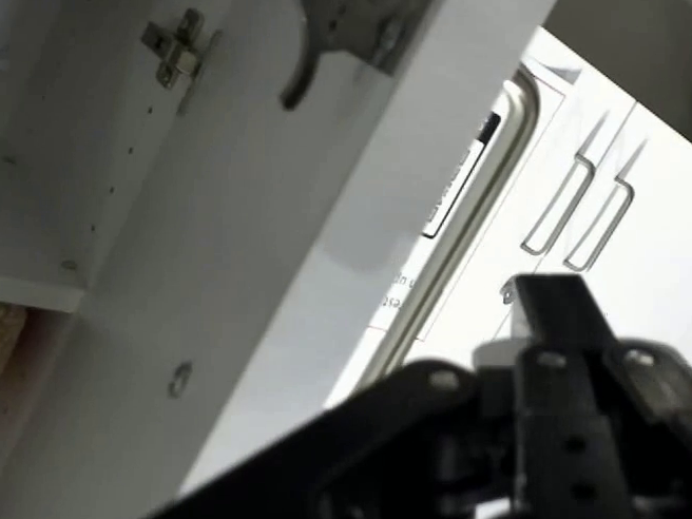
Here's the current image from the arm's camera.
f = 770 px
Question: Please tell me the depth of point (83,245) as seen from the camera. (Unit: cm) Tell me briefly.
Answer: From where the picture was taken, point (83,245) is about 57.3 centimetres away.

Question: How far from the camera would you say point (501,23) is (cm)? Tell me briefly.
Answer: Point (501,23) appears at a camera distance of 13.1 centimetres.

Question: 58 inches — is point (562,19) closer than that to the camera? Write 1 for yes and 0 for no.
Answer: 1

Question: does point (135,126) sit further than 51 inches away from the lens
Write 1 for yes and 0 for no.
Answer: 0

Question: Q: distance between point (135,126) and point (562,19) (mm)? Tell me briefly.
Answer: The distance from point (135,126) to point (562,19) is 780 millimetres.

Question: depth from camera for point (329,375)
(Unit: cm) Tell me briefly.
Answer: Measured from the camera, point (329,375) is 15.3 centimetres away.

